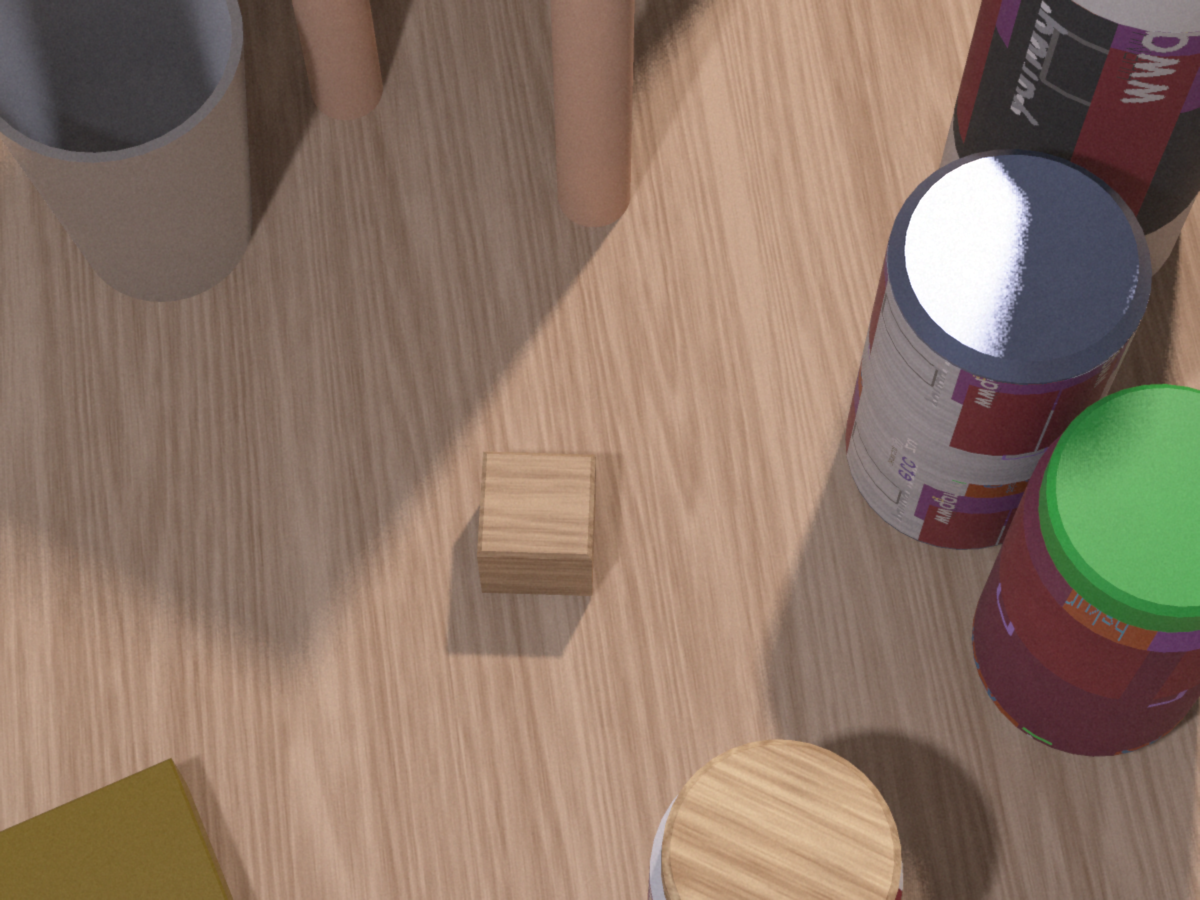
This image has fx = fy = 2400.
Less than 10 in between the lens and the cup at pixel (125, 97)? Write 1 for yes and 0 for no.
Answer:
0
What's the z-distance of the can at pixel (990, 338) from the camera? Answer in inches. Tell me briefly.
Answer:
The can at pixel (990, 338) sits about 23.1 in away.
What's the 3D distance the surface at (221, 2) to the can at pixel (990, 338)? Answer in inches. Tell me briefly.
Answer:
The distance is about 9.1 in.
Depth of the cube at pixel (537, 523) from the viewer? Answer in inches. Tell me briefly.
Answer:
It's 26.2 in away.
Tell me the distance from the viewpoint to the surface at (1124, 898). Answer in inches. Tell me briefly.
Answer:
The depth is 25.8 in.
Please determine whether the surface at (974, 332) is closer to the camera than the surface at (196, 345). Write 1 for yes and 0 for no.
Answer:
1
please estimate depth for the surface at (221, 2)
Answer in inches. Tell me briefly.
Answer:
Roughly 25.8 in.
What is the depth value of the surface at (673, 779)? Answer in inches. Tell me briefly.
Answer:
Roughly 26.3 in from the viewpoint.
